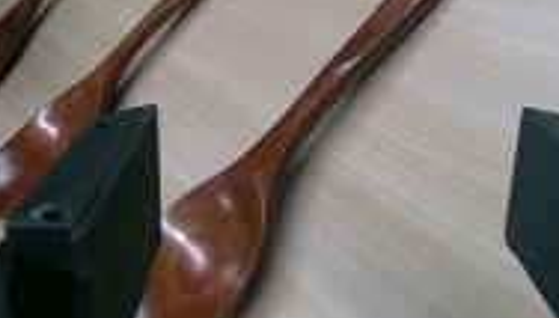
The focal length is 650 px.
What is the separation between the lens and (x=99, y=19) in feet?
0.95

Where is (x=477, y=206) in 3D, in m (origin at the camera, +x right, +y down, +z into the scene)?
(0.045, 0.011, 0.148)

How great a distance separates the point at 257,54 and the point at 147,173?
128 millimetres

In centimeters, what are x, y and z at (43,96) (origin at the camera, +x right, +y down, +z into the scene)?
(-10.4, -2.8, 28.2)

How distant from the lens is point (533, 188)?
0.09 metres

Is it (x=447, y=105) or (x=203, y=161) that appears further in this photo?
(x=203, y=161)

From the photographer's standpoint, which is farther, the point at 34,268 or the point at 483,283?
the point at 483,283

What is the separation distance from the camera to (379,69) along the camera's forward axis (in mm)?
183

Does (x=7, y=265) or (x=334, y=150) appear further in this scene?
(x=334, y=150)

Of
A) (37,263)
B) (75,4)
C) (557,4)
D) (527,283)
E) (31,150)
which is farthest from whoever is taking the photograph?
(75,4)

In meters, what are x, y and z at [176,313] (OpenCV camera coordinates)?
(-0.025, 0.038, 0.162)

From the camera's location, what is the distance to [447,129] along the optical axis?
0.531 ft

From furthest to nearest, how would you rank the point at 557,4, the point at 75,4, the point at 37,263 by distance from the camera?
the point at 75,4, the point at 557,4, the point at 37,263

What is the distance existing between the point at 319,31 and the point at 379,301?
3.63 inches

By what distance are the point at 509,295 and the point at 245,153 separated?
90 millimetres

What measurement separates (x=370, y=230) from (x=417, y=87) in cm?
4.2

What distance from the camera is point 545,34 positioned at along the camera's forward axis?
160mm

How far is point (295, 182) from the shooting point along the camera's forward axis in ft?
0.59

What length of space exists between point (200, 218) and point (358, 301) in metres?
0.05

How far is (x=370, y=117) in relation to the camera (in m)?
0.18

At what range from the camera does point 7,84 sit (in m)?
0.31

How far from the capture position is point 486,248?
142mm
